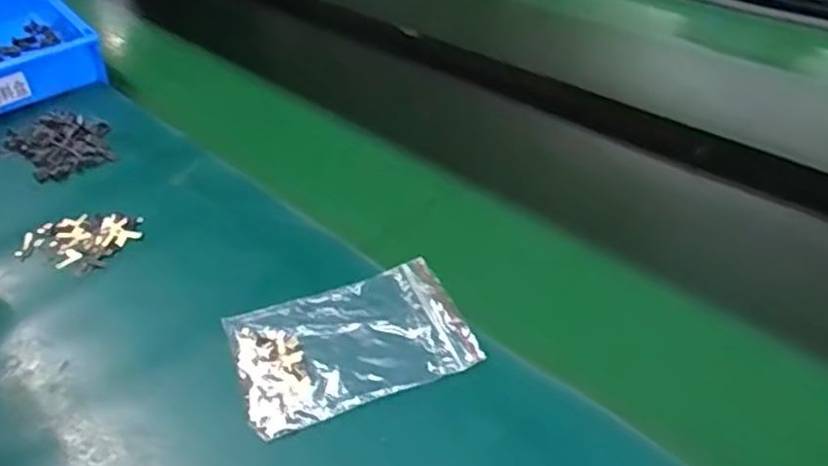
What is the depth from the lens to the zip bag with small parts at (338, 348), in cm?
49.0
